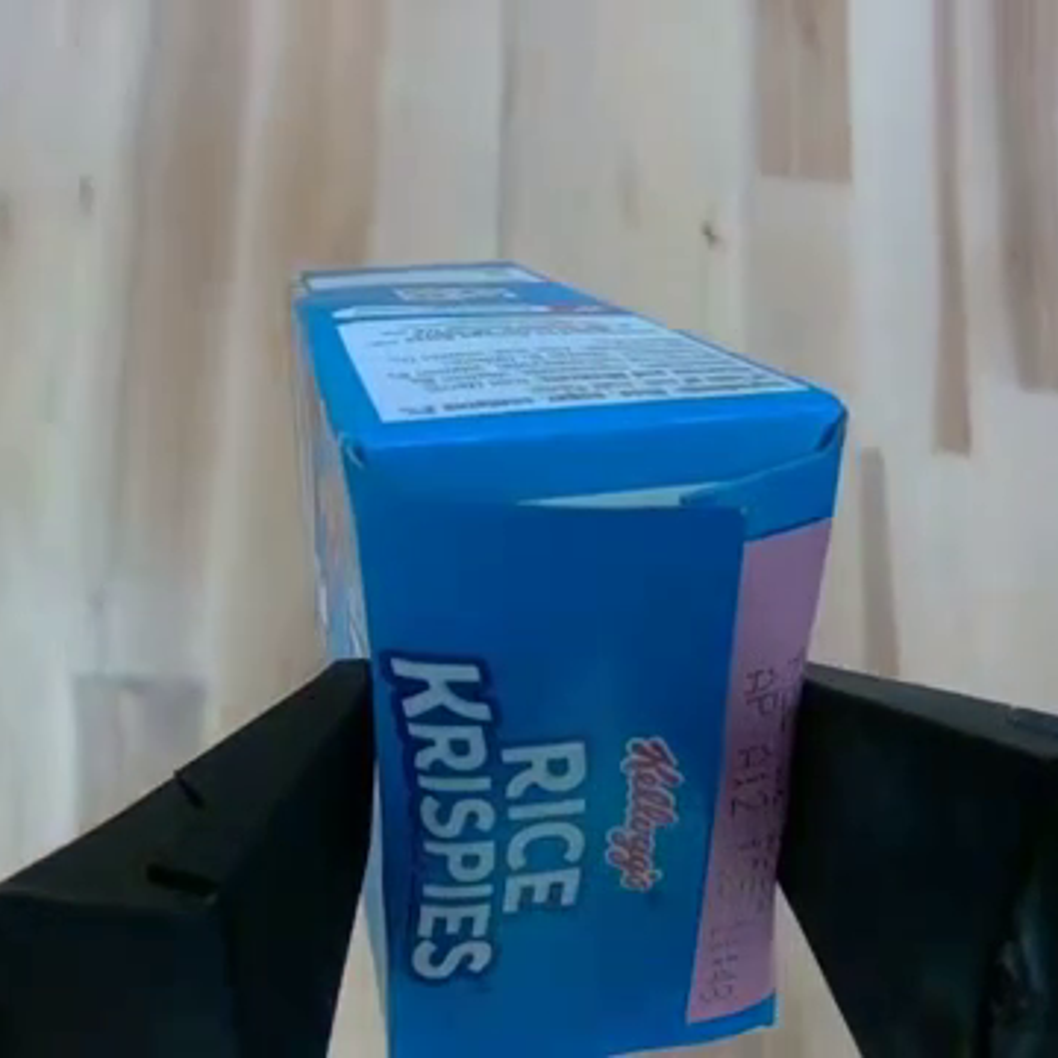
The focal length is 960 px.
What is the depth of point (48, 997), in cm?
3.7
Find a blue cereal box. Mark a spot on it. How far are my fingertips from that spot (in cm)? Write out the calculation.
Where the fingertips would meet: pixel (553, 704), depth ~ 11.0 cm
Blue cereal box: pixel (568, 468), depth ~ 7.3 cm
Ahead = object depth - fingertip depth = 7.3 - 11.0 = -3.7 cm
Right of the fingertips ~ -0.2 cm
Down from the fingertips ~ -2.4 cm
Distance = sqrt(ahead**2 + right**2 + down**2) = sqrt((-3.7)**2 + (-0.2)**2 + (-2.4)**2) = 4.4 cm
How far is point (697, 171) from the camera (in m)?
0.35
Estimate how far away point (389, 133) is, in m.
0.33
